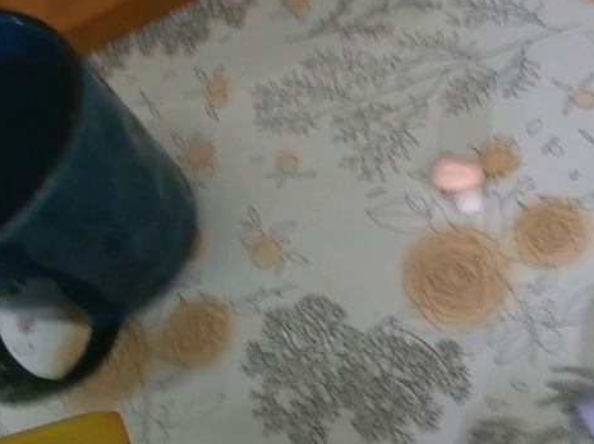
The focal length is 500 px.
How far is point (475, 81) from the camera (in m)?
0.224
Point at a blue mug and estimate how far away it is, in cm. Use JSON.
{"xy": [46, 186], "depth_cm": 12.9}
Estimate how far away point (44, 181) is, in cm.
12.9
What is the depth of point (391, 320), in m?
0.193
